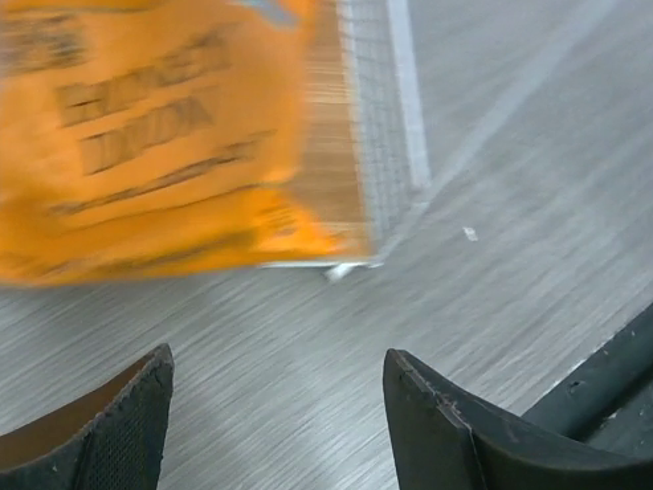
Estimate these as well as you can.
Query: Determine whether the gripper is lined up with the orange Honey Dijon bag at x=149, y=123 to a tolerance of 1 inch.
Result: nope
